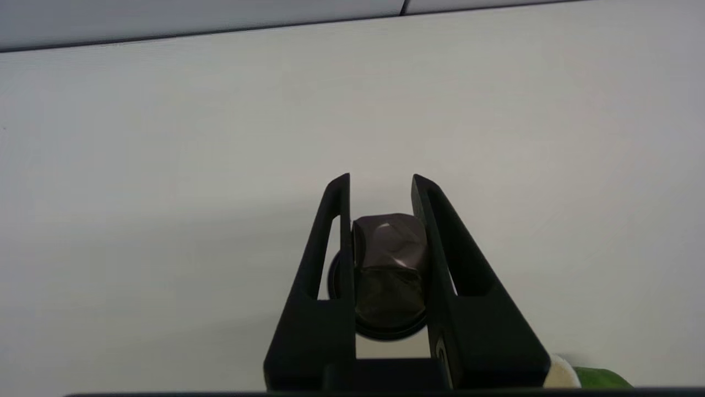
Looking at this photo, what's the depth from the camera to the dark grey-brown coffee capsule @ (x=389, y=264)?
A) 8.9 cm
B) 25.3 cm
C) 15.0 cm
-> A) 8.9 cm
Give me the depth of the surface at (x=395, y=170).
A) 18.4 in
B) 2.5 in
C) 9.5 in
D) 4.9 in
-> C) 9.5 in
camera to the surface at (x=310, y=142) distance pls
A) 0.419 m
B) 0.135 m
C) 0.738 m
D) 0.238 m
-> D) 0.238 m
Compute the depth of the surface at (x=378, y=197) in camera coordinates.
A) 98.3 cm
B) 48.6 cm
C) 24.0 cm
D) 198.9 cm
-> C) 24.0 cm
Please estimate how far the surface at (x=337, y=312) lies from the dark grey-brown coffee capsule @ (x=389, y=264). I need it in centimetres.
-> 2.2 cm
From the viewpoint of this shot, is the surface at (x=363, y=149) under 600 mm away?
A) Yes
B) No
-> A) Yes
